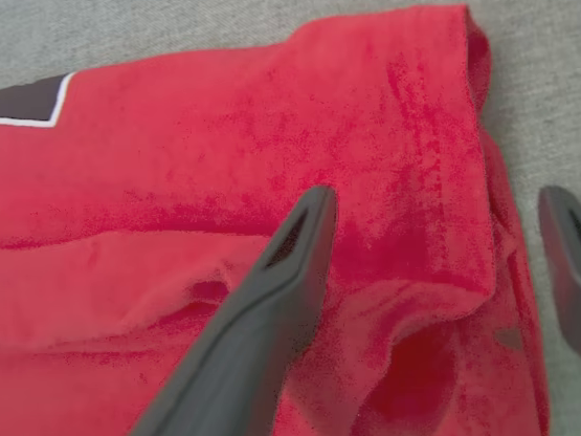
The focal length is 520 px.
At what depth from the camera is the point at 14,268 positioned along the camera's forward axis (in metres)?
0.196

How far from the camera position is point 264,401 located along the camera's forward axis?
0.077 metres

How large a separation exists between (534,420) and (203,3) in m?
0.165

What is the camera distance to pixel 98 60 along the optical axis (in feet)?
0.670

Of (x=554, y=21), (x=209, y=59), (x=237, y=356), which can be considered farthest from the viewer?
(x=209, y=59)

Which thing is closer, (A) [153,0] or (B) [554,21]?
(B) [554,21]

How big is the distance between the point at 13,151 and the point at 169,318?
3.42 inches

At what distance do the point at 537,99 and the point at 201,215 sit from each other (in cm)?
10.5

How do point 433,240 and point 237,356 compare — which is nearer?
point 237,356

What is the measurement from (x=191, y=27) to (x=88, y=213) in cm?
7.1

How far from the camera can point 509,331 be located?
127 millimetres

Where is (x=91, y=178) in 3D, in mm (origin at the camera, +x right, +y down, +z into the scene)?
(-63, -14, 189)

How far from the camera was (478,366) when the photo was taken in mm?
131

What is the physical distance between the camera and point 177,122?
0.170 metres

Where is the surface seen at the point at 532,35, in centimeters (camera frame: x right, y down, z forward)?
(6.4, -4.9, 12.5)

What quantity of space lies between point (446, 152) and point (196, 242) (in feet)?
0.254

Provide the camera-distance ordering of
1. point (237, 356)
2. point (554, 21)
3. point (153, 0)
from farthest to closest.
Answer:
point (153, 0) → point (554, 21) → point (237, 356)

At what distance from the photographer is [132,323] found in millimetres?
166

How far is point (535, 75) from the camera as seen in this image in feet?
0.409

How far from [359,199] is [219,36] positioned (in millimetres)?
79

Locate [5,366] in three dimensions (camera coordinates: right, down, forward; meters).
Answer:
(-0.099, 0.052, 0.218)

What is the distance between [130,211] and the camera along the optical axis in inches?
7.23
